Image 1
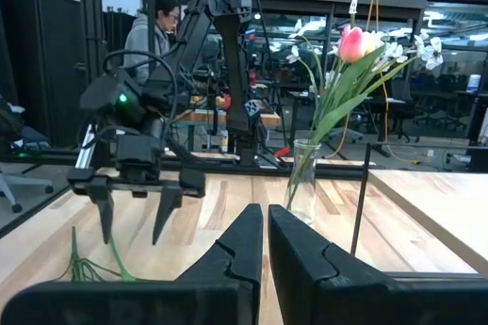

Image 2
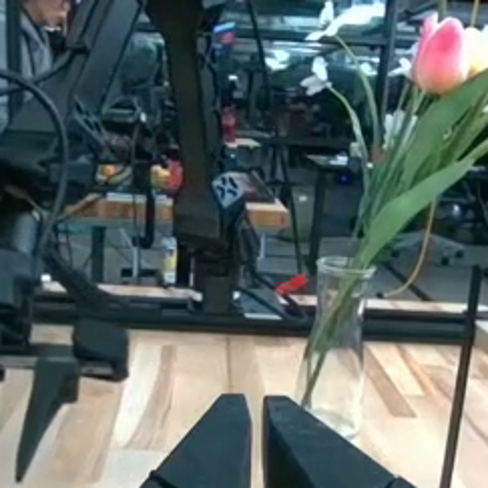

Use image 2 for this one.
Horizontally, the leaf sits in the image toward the right.
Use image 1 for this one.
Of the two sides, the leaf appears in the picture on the right.
